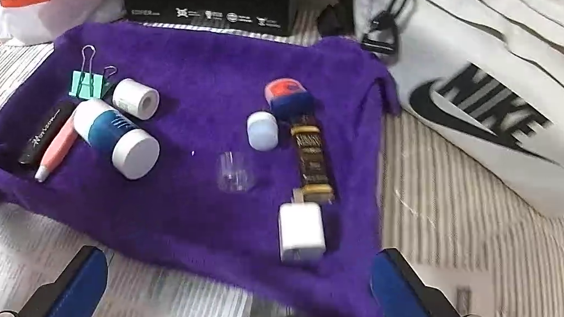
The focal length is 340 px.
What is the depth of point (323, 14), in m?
0.381
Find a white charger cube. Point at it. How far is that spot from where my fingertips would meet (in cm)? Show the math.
Where the fingertips would meet: at (243, 249), depth ≈ 12.9 cm
White charger cube: at (302, 232), depth ≈ 19.8 cm
Forward = object depth − fingertip depth = 19.8 − 12.9 = 6.9 cm
Right of the fingertips ≈ 3.6 cm
Down from the fingertips ≈ 1.0 cm
Straight-line distance = √(forward² + right² + down²) = √(6.9² + 3.6² + 1.0²) = 7.8 cm
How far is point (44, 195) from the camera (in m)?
0.214
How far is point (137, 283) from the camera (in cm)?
21.1
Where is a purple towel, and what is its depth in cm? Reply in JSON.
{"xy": [173, 217], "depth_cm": 23.6}
